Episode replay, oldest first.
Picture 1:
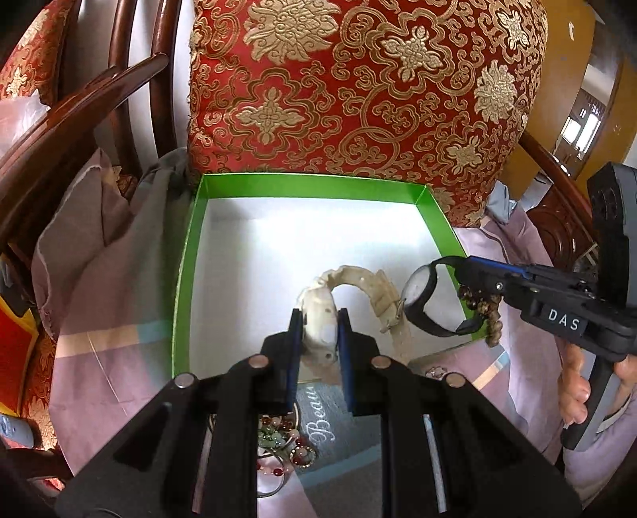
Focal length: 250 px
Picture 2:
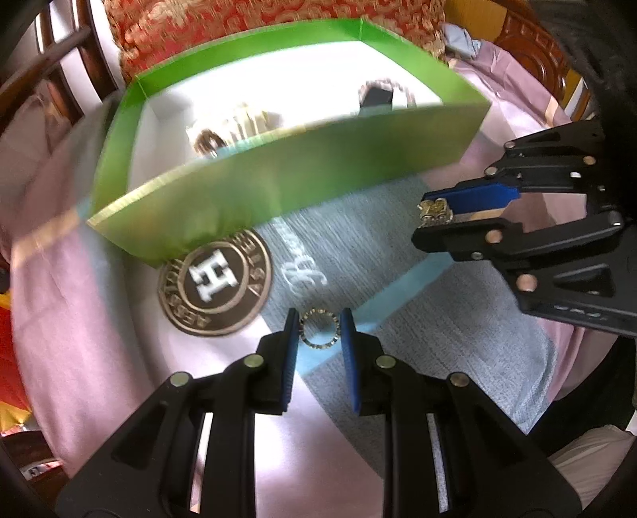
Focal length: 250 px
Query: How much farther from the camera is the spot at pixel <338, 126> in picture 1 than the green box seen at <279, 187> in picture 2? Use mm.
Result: 74 millimetres.
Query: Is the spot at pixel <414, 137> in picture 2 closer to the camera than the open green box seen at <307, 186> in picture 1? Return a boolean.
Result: True
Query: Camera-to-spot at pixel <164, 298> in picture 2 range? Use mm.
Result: About 141 millimetres.
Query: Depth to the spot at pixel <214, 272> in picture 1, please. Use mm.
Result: About 249 millimetres.
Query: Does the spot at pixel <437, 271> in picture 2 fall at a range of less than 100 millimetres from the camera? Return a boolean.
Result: False
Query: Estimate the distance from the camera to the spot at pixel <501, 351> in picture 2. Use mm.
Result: About 120 millimetres.
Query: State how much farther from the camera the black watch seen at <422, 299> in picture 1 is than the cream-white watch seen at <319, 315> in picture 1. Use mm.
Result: About 38 millimetres.
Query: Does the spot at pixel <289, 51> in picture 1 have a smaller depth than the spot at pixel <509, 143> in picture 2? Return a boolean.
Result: False
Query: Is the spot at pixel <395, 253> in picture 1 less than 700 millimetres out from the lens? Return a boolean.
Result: True
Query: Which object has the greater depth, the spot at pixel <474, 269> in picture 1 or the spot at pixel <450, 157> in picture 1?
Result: The spot at pixel <450, 157> in picture 1.
